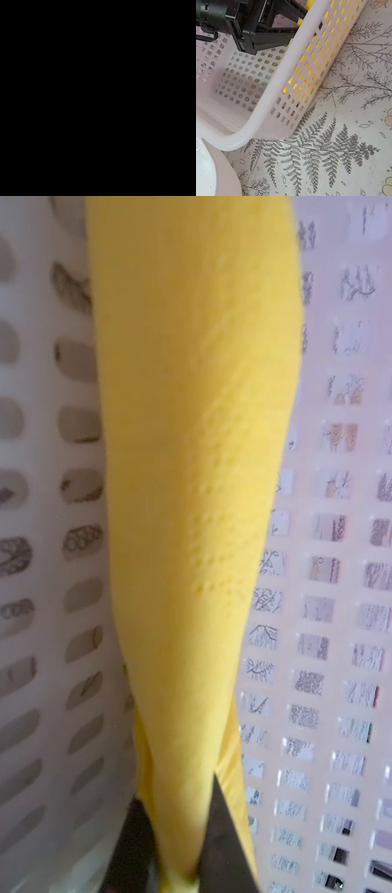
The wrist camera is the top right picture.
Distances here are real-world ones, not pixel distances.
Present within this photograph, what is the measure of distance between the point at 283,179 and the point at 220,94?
0.591ft

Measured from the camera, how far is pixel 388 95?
28.6cm

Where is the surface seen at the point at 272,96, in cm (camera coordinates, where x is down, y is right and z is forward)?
(-0.1, -2.0, 22.5)

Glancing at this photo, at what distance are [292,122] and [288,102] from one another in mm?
34

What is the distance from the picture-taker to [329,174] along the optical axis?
278 mm

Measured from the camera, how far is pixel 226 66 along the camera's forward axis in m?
0.429

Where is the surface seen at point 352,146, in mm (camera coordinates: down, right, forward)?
(46, 53, 280)

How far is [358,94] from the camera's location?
0.301 metres

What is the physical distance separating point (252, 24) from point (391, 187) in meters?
0.210

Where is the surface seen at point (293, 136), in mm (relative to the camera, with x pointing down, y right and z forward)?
(44, -3, 316)

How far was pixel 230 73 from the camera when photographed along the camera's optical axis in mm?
417

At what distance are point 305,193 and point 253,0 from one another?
213mm

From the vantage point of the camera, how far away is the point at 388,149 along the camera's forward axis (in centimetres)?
26.4

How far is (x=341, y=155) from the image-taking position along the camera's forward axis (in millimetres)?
281

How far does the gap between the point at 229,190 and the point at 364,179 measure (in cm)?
13.7

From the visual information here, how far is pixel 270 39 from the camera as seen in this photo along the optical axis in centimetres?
32.7

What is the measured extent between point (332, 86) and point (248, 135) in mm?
137

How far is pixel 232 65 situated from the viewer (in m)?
0.422
